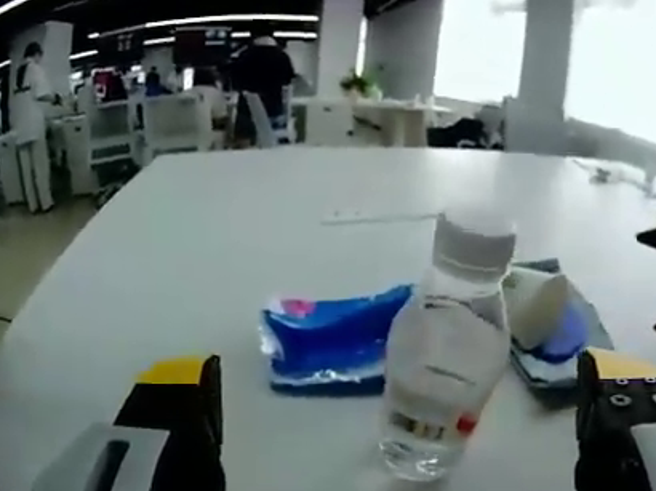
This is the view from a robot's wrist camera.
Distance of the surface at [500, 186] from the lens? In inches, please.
The surface at [500, 186] sits about 29.8in away.
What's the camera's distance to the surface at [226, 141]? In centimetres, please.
Roughly 265.1cm.
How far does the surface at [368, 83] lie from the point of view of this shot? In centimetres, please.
Approximately 335.0cm.
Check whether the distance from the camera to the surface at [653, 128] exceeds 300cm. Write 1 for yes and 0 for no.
0
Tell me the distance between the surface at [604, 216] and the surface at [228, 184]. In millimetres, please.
approx 861mm
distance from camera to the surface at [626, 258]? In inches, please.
Looks like 16.6in.
